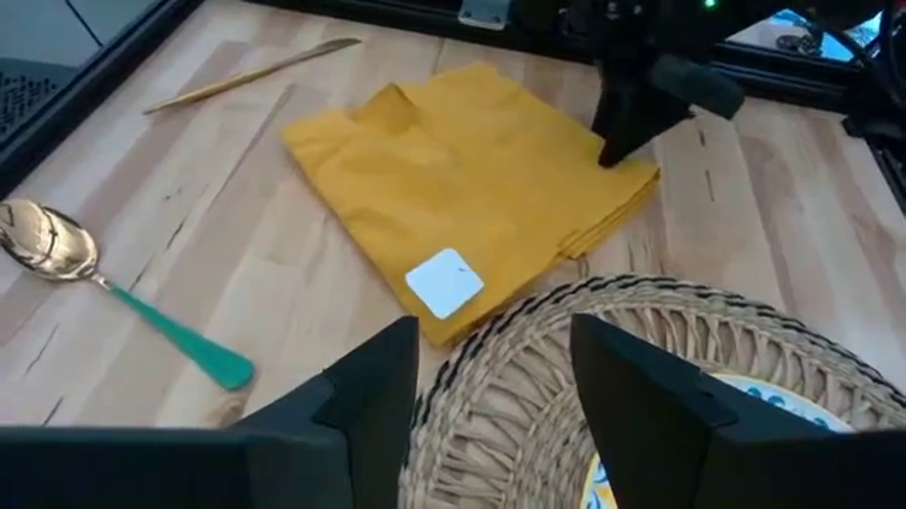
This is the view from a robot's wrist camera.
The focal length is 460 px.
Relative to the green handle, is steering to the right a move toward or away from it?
away from

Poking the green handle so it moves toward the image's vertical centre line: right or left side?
left

